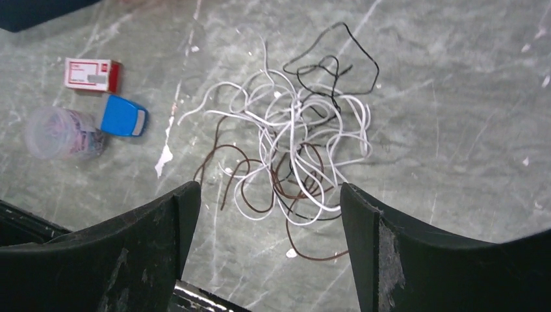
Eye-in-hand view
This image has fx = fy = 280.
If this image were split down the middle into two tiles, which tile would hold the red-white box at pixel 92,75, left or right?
left
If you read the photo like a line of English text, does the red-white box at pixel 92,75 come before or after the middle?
before
